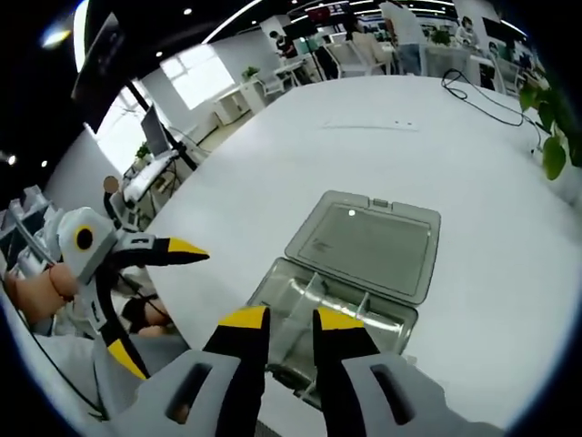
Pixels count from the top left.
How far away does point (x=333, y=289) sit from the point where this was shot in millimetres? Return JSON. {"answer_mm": 202}
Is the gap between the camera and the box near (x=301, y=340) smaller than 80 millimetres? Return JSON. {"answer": false}
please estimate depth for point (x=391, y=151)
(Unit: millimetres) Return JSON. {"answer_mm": 319}
